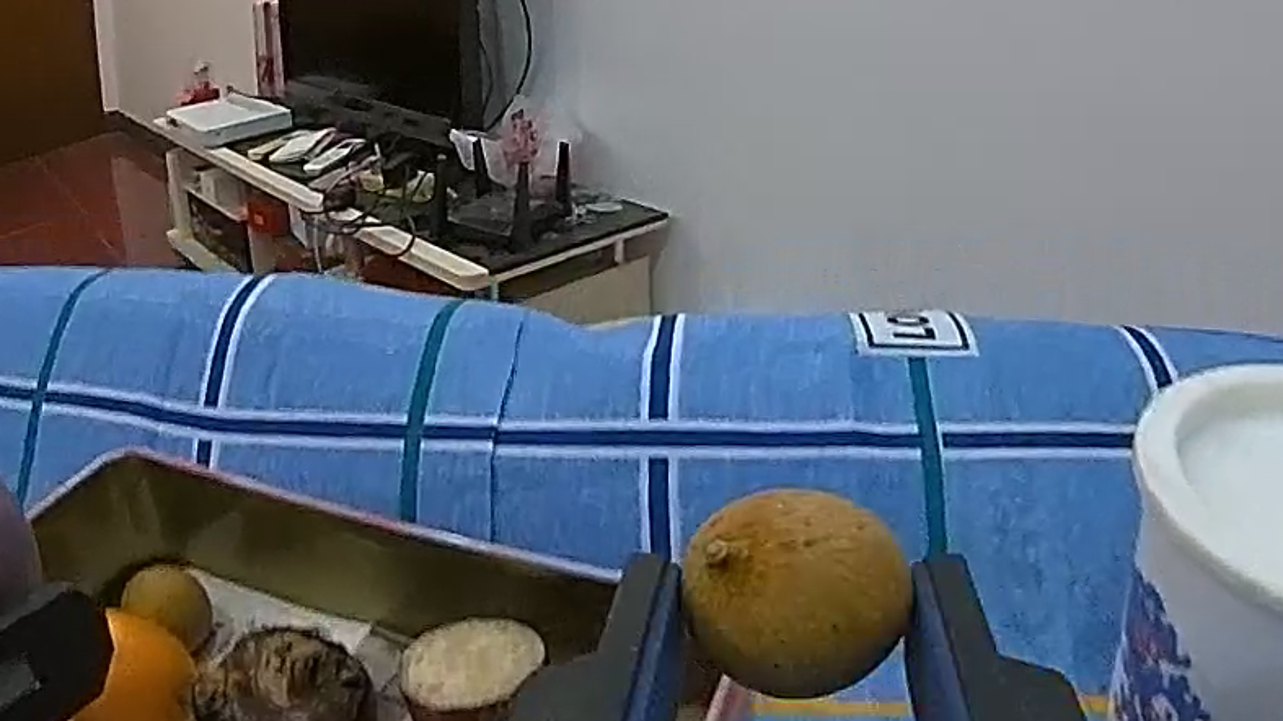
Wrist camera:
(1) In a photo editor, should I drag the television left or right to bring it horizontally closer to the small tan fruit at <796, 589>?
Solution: right
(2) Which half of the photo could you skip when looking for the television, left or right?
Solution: right
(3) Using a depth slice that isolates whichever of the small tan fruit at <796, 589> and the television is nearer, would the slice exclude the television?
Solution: yes
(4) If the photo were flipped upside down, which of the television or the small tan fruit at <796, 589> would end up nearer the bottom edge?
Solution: the television
